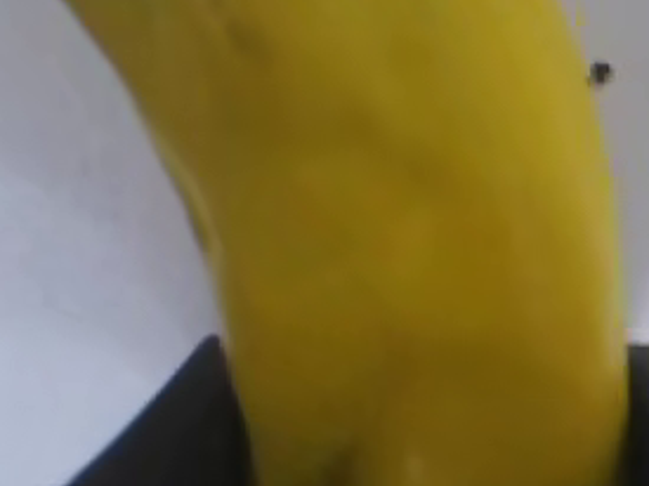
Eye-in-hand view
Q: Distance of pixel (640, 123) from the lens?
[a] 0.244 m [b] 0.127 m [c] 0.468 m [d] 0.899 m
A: [b]
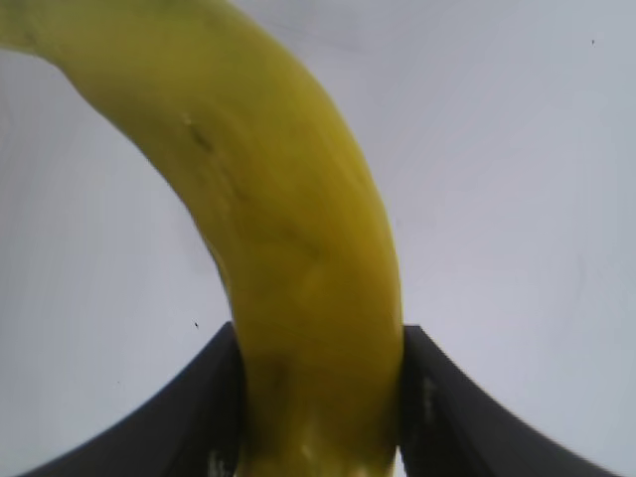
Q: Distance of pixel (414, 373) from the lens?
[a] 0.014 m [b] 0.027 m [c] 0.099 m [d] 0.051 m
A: [c]
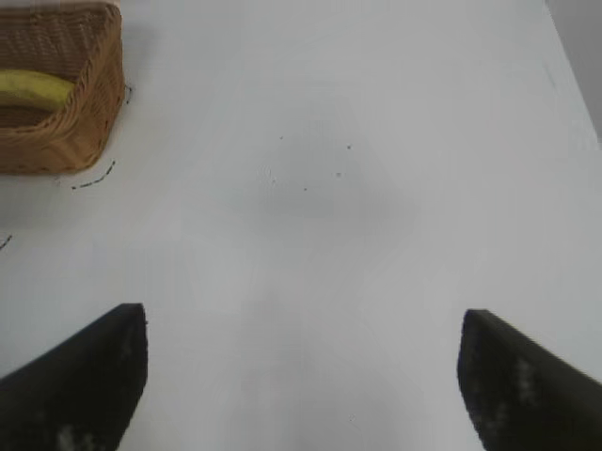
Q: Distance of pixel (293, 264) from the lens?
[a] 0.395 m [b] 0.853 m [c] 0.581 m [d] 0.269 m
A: [a]
